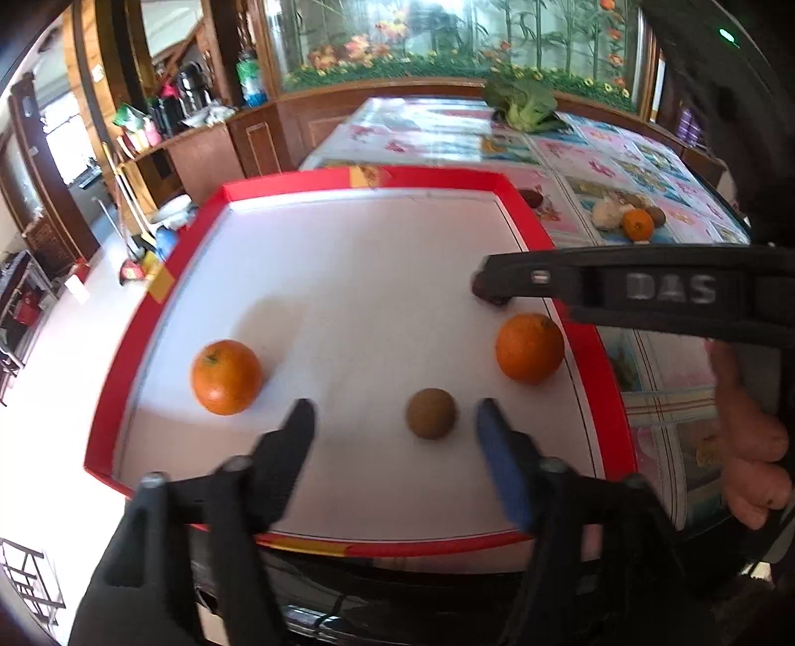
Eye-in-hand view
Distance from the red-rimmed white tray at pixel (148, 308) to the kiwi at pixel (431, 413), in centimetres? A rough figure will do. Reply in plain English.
The segment joining the kiwi at pixel (431, 413) and the red-rimmed white tray at pixel (148, 308) has a length of 18 cm.
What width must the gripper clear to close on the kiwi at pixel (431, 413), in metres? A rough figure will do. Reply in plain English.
Side to side, the width of the kiwi at pixel (431, 413) is about 0.02 m.
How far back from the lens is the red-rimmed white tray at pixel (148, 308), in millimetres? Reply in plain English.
Seen from the camera, the red-rimmed white tray at pixel (148, 308) lies at a depth of 149 mm.
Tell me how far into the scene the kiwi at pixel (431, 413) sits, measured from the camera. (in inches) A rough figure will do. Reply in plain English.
The range from the camera to the kiwi at pixel (431, 413) is 5 in.
